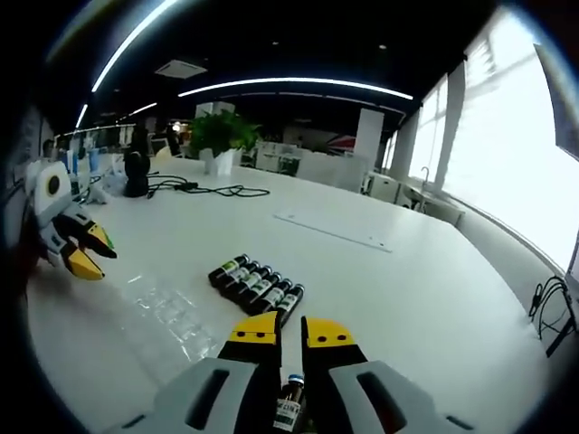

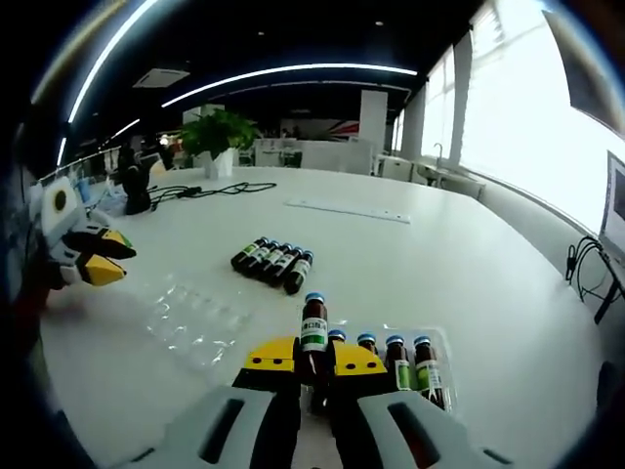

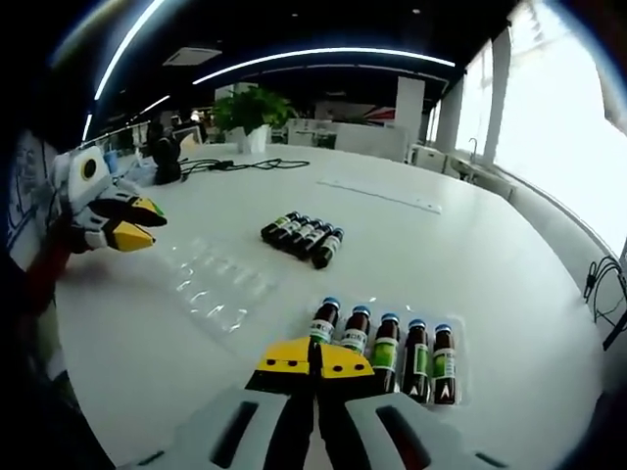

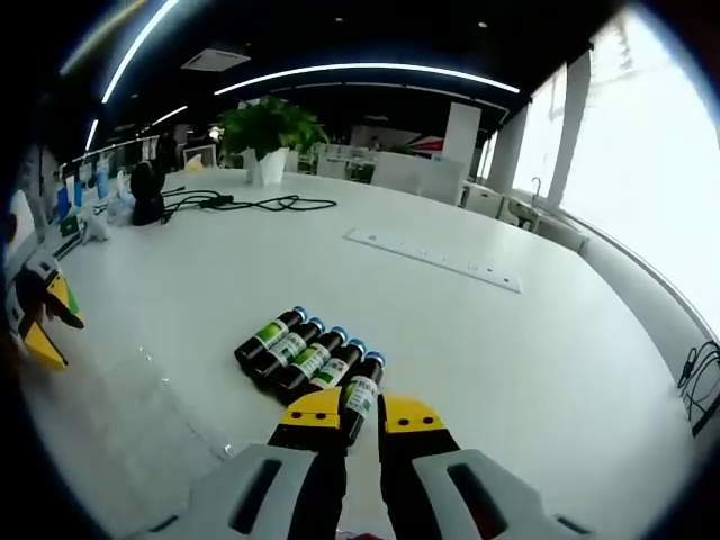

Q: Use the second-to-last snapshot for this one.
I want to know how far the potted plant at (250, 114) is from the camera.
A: roughly 68.9 centimetres
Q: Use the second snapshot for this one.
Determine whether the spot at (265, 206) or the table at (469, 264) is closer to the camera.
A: the table at (469, 264)
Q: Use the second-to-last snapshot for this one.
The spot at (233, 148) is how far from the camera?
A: roughly 98.0 centimetres
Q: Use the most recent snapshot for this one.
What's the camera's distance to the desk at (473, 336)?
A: roughly 21.3 centimetres
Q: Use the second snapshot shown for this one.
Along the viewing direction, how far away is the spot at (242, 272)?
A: roughly 24.4 centimetres
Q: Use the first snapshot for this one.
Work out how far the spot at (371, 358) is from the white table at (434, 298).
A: roughly 18.4 centimetres
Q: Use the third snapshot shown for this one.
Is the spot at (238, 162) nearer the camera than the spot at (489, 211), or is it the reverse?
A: the spot at (489, 211)
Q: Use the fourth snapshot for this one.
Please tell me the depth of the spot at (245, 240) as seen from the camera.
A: roughly 32.4 centimetres
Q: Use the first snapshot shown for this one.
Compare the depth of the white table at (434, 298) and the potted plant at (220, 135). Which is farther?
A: the potted plant
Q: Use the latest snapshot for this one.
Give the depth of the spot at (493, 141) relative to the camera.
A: roughly 459.5 centimetres
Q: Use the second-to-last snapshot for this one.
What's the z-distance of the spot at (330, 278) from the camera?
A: roughly 21.4 centimetres
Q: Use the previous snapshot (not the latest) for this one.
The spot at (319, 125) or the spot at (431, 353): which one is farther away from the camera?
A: the spot at (319, 125)
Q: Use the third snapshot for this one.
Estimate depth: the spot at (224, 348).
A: roughly 13.6 centimetres
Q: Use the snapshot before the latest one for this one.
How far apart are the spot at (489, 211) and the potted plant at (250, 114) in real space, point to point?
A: roughly 92.5 centimetres
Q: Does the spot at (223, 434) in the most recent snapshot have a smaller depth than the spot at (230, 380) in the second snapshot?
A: yes
